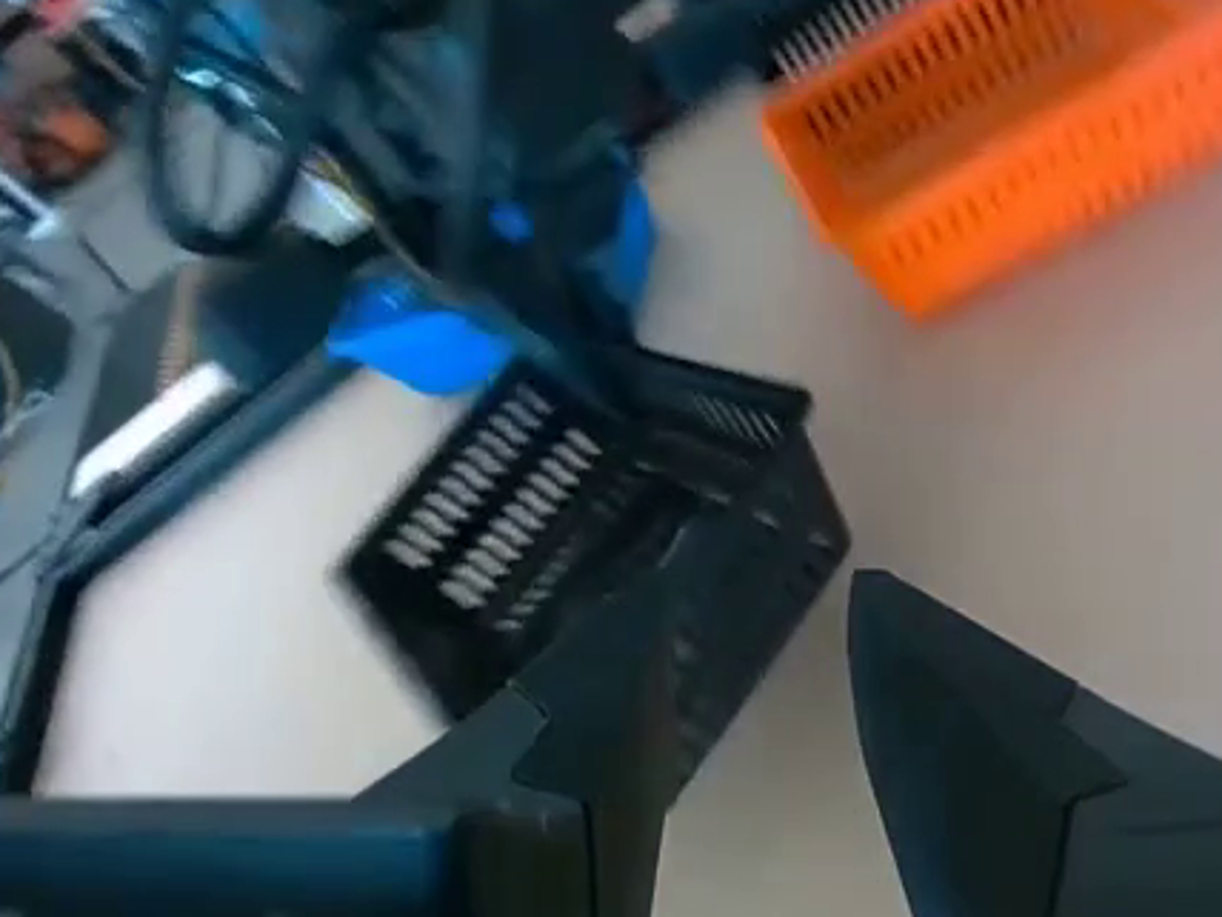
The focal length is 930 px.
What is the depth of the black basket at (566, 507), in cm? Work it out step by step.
Actual size ≈ 12.6 cm
Edges: (456, 431), (772, 657)
Size in pixels = √((772 - 456)² + (657 - 431)²) = 388 px
Depth = focal length × actual size / size in pixels = 930 × 12.6 / 388 = 30.2 cm
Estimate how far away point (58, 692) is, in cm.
52.9
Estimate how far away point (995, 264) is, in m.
0.331
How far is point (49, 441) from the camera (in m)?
3.219
